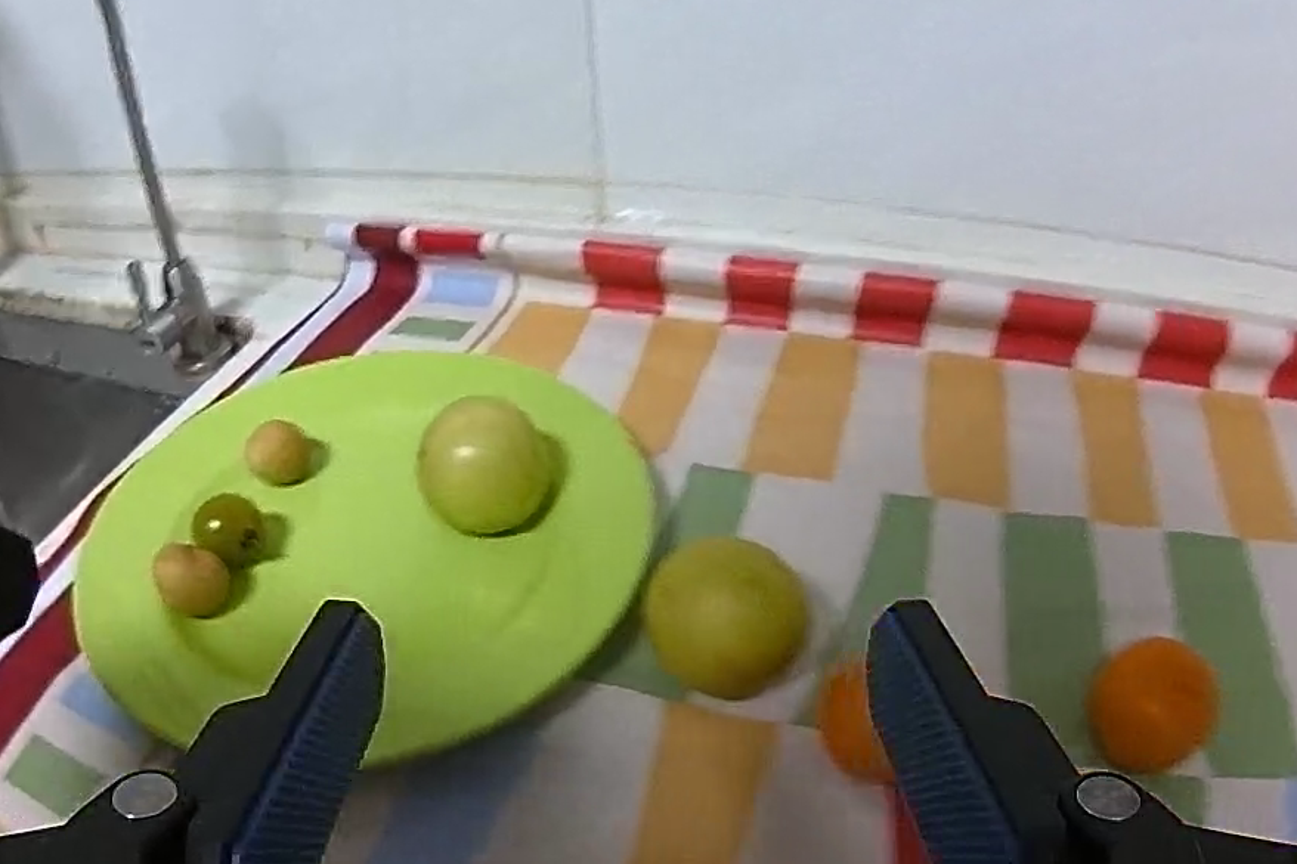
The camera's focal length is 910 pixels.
> If a tool must reach the large yellow-green round fruit at <723, 601> from the side not facing the orange fruit at <1148, 694>, is that left or right, from the camera's view?
(a) left
(b) right
(a) left
> If the large yellow-green round fruit at <723, 601> were moved to the other side of the orange fruit at <1148, 694>, which way would it travel in the picture, right or left?
(a) left
(b) right
(b) right
